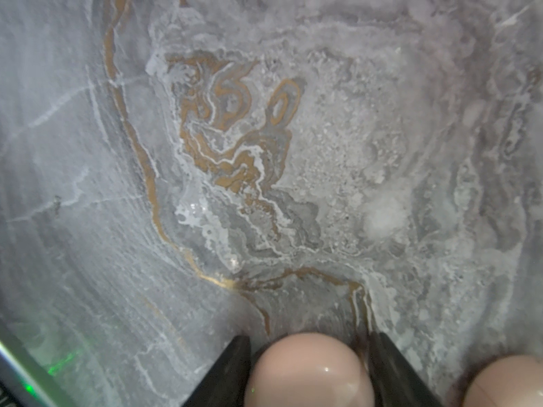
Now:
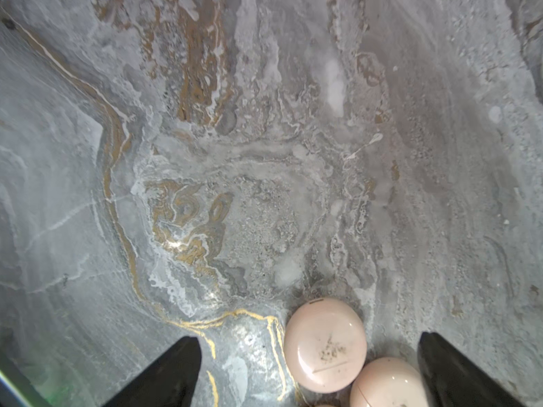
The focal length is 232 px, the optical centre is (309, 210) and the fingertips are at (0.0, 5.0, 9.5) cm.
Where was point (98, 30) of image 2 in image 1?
out of view
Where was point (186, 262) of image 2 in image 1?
[230, 190]
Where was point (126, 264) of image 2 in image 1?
[142, 187]
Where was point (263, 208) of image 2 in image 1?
[352, 108]
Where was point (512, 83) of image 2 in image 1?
out of view
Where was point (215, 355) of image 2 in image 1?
[270, 331]
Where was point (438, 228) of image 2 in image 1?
out of view
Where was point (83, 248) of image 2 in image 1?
[79, 158]
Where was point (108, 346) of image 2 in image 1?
[121, 305]
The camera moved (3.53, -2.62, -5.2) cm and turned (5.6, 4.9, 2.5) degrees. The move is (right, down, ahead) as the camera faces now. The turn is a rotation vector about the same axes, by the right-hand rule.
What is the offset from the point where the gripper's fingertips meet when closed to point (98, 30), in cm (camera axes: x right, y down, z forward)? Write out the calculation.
Same point in image 1: out of view, so can't triangulate
Estimated depth ≈ 13.0 cm
Right of the camera ≈ -11.8 cm
Down from the camera ≈ -9.5 cm
From the fingertips = (right, down, depth) - fingertips = (-11.8, -9.5, 13.0) - (0.0, 5.0, 9.5) = (-11.8, -14.5, 3.5) cm
Would closing now pinch that exact spot? no
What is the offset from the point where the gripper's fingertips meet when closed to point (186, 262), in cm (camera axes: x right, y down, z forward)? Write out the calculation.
Same point in image 1: (230, 190)
Lens distortion: small, but non-square pixels can throw off triangulation
Estimated depth ≈ 13.8 cm
Right of the camera ≈ -7.3 cm
Down from the camera ≈ 2.9 cm
From the fingertips = (right, down, depth) - fingertips = (-7.3, 2.9, 13.8) - (0.0, 5.0, 9.5) = (-7.3, -2.1, 4.3) cm
Would closing now pinch that exact spot? no
